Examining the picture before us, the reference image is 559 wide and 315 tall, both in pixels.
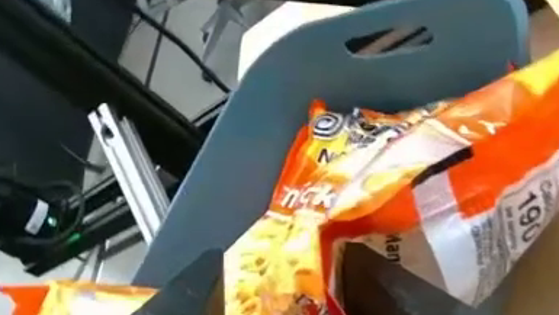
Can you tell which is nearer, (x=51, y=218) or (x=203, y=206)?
(x=203, y=206)

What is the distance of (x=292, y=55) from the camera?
0.26 metres

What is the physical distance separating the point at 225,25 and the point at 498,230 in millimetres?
2611

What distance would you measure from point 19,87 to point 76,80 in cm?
256.4

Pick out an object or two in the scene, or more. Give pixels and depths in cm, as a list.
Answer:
- orange packet (272, 298): 10.2 cm

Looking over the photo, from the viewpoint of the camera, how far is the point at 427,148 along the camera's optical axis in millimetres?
111

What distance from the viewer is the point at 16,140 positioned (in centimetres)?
233.7

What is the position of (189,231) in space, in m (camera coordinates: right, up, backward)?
(-0.046, -0.038, -0.236)

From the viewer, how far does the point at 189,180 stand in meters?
0.24

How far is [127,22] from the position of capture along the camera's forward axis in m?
3.71

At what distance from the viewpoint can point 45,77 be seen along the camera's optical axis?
296mm

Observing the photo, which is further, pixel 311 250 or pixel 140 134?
pixel 140 134

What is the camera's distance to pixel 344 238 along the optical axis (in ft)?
0.34

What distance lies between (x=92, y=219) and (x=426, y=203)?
1.399 feet

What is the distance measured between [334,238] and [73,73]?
253 mm

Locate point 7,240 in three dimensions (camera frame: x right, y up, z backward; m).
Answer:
(-0.280, -0.085, -0.456)

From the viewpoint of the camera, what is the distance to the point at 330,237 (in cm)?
10.2

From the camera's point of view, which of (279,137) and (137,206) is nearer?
(279,137)
